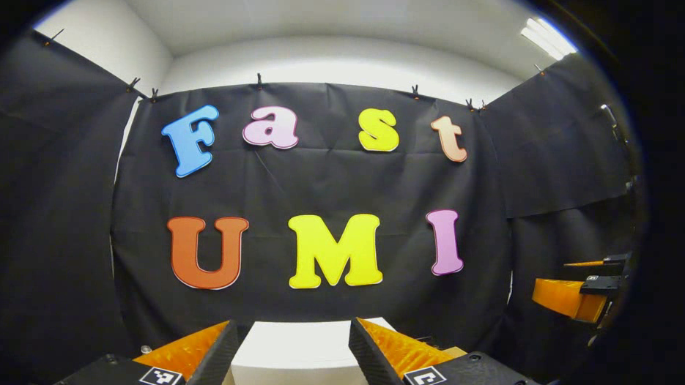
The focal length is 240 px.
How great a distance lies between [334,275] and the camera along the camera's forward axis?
2.549ft

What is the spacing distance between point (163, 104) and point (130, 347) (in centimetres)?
124.2

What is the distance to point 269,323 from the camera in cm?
54.4

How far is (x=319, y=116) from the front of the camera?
3.174ft

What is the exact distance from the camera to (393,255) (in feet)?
2.792

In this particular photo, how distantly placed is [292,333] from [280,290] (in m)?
0.238

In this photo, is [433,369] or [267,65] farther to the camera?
[267,65]

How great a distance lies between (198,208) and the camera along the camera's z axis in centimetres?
71.9

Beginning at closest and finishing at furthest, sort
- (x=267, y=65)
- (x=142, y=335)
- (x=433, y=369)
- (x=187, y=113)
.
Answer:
(x=433, y=369) < (x=142, y=335) < (x=187, y=113) < (x=267, y=65)

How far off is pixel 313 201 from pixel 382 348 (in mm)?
763

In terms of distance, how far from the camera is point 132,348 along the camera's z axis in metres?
0.410

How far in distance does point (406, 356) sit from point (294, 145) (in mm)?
897

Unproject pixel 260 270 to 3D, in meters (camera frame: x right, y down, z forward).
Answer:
(-0.273, 0.299, 0.714)

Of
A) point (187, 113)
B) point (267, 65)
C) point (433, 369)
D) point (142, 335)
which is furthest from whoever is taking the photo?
point (267, 65)

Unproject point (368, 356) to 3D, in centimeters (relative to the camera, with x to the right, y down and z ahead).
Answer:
(1.9, 9.7, 9.6)

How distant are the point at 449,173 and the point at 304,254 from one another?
2.512ft

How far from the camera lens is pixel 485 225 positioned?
3.129 ft

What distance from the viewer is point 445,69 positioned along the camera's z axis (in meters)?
1.404

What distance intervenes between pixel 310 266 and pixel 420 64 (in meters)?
1.590

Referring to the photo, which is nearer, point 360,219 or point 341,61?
point 360,219

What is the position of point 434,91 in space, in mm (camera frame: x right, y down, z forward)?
(594, -717, 1252)

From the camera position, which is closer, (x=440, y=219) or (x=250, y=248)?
(x=250, y=248)

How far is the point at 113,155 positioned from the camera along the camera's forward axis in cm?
57.4
